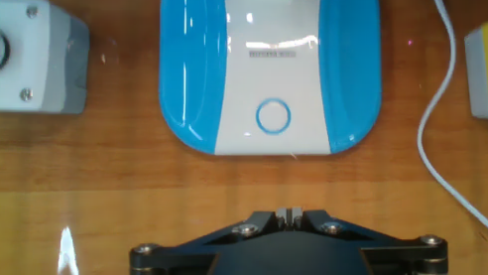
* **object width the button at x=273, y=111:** 2.5 cm
